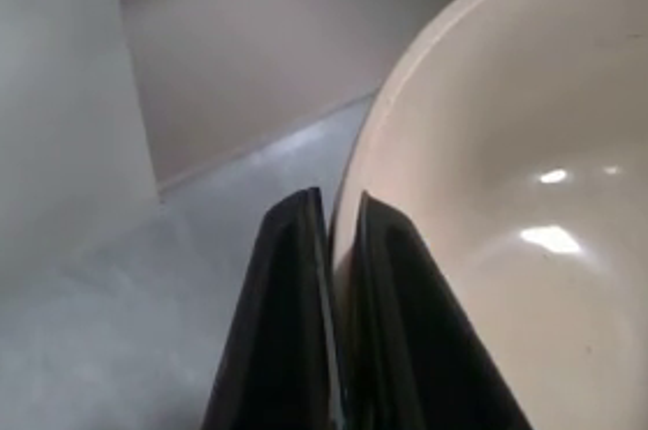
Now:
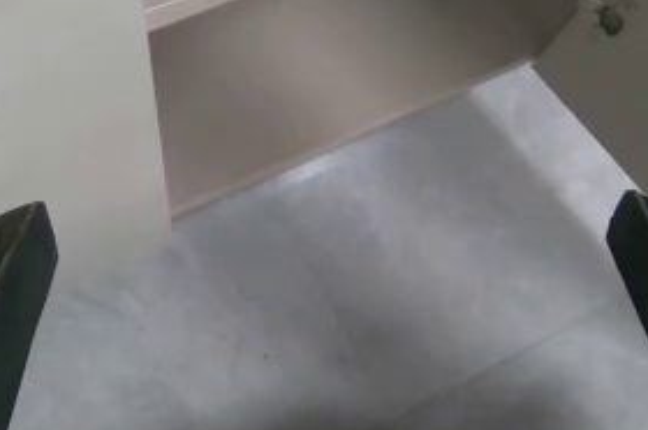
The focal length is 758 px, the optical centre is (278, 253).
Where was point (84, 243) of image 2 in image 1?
[74, 218]
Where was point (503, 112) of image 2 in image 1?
hidden
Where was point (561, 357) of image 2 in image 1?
hidden
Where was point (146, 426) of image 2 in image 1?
[142, 402]
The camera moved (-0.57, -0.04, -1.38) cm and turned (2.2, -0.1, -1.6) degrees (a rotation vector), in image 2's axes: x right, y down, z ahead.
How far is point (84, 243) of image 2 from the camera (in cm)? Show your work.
In image 1: (74, 218)
Lens distortion: small
With the camera's turn undone = (74, 218) rotated by (-2.2, 0.1, 1.6) degrees = (76, 241)
Shift in x = 76 − 84 = -8 px, too small to triangulate
Depth by eye ≈ 52.8 cm
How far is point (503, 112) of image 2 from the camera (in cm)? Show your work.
In image 1: hidden, so can't triangulate
Depth by eye ≈ 81.5 cm
